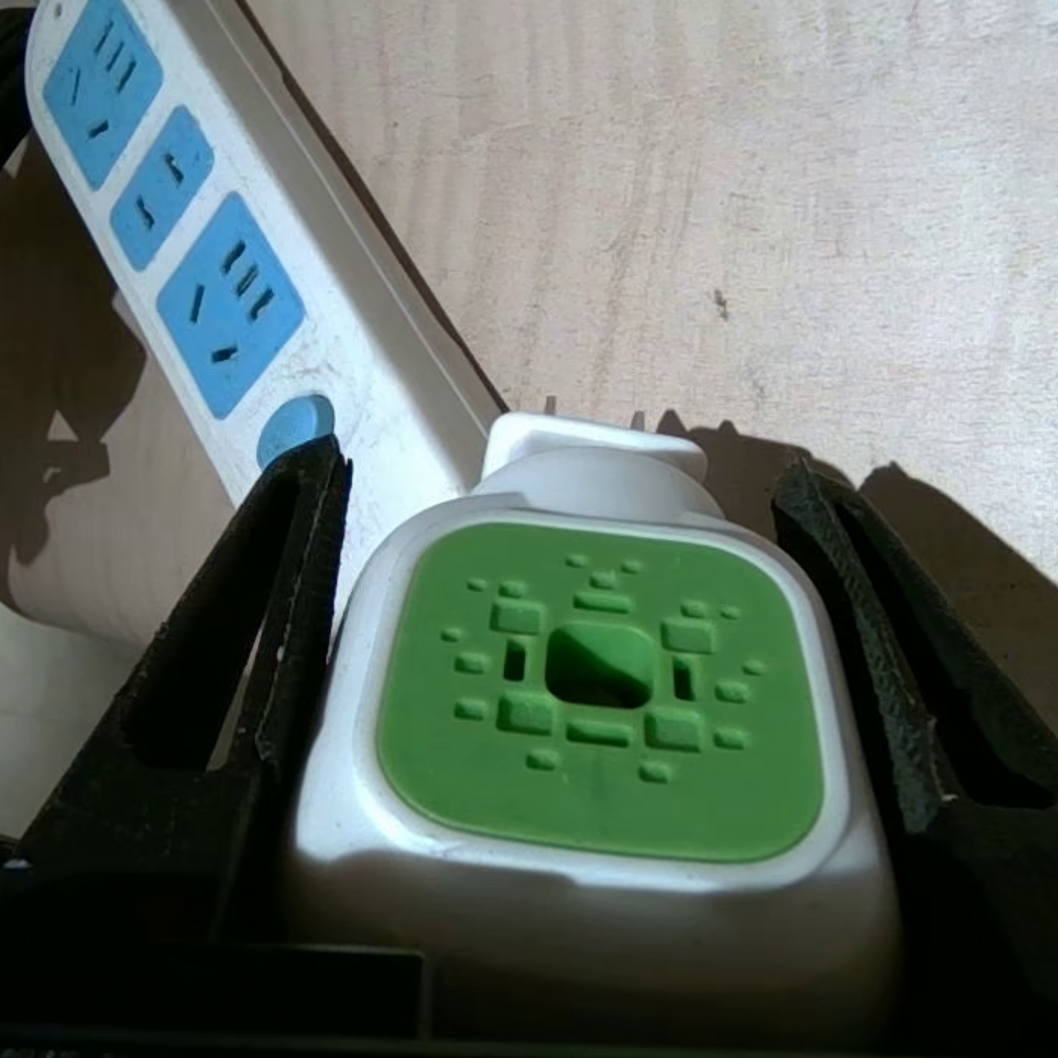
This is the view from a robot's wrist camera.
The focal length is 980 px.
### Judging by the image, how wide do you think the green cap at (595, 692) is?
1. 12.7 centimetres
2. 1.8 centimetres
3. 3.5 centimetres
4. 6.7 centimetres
3. 3.5 centimetres

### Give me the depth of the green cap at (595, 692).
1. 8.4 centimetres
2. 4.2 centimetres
1. 8.4 centimetres

